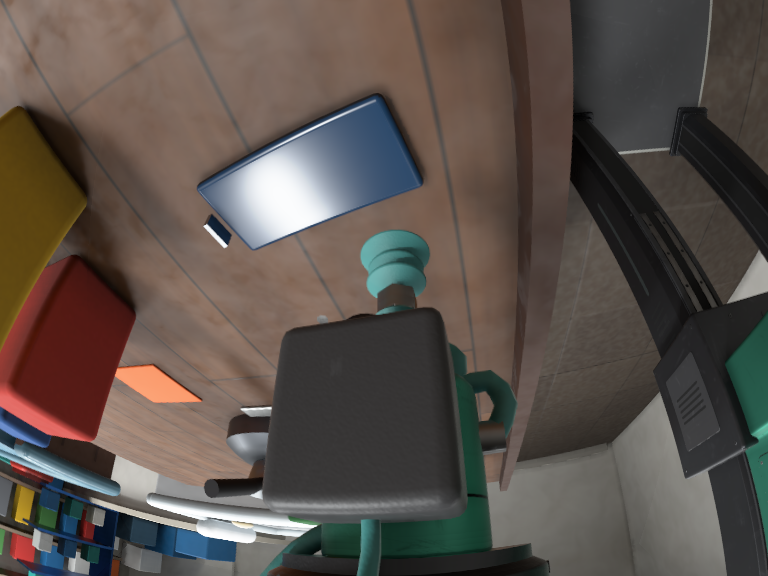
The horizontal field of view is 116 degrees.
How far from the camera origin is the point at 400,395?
57mm

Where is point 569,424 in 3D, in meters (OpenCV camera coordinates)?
(1.742, 1.282, 3.098)

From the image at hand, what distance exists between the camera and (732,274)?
1473mm

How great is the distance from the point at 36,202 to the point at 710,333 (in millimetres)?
599

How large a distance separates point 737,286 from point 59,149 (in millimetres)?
2705

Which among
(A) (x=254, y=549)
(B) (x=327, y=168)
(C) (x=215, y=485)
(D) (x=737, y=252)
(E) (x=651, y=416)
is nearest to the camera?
(B) (x=327, y=168)

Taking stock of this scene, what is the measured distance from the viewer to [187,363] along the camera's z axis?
1.223ft

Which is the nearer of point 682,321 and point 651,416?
point 682,321

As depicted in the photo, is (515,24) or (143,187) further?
(143,187)

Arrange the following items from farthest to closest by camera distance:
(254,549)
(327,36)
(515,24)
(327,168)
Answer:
(254,549), (327,168), (327,36), (515,24)

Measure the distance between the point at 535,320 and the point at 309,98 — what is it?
0.210m

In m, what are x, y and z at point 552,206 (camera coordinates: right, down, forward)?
(0.088, -0.043, 0.181)

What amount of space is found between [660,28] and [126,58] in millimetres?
898

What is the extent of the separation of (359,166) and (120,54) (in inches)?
5.68

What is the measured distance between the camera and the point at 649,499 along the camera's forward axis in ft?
9.125

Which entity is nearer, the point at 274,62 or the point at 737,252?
the point at 274,62

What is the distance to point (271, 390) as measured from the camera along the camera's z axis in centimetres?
41.9

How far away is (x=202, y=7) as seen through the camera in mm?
124

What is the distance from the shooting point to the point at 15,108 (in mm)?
130

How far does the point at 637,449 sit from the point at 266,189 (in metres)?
4.460

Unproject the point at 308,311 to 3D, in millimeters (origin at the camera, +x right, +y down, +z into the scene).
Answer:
(-61, 19, 299)

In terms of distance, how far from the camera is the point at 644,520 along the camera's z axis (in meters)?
2.832

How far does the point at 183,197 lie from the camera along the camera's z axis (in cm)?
20.7
